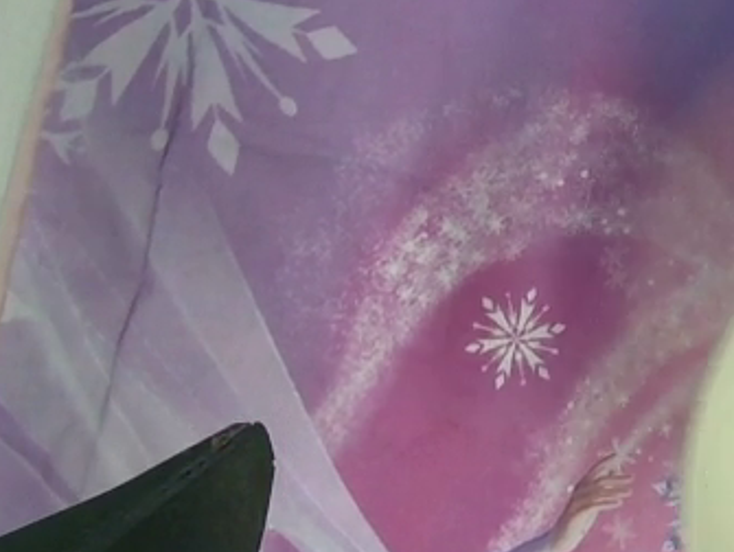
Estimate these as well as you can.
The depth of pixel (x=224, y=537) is 13.0 cm.
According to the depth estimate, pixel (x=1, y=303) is 33.8 cm from the camera.
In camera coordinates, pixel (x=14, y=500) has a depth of 34.4 cm.
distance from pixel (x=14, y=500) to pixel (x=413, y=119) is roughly 21.3 cm
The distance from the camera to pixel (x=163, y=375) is 34.7 cm.
